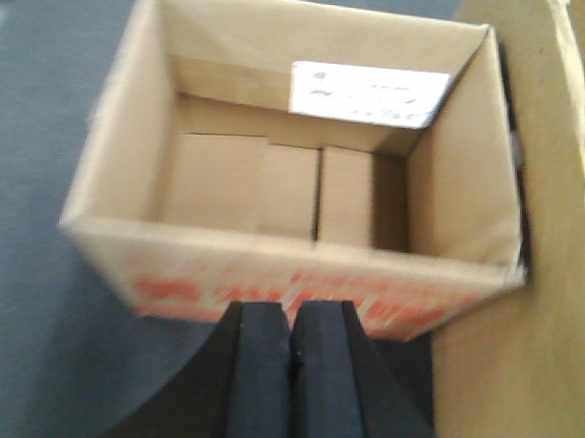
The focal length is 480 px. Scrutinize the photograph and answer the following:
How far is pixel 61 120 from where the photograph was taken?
397 millimetres

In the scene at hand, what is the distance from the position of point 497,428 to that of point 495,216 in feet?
0.343

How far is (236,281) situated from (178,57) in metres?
0.167

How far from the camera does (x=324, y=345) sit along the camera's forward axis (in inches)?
3.42

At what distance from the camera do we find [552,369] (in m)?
0.213

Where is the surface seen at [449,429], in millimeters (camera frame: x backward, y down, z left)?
(-293, 123, -92)

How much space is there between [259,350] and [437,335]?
0.297 meters

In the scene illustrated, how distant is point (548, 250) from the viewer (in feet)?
0.751

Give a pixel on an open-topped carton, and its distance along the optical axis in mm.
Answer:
[285,178], 374 mm

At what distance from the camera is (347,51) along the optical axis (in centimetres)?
28.5

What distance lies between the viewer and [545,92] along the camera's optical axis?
0.762 feet

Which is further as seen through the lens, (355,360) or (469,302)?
(469,302)

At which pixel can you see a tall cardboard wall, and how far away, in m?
[530, 277], 0.242 m

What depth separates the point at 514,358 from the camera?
24.4 centimetres

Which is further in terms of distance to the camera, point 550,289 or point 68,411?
point 68,411

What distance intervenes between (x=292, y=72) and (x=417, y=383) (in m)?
0.215

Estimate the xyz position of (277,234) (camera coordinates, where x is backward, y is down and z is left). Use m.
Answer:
(-0.357, 0.011, 0.011)

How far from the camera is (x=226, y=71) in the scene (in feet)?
1.044

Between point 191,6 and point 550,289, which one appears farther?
point 191,6
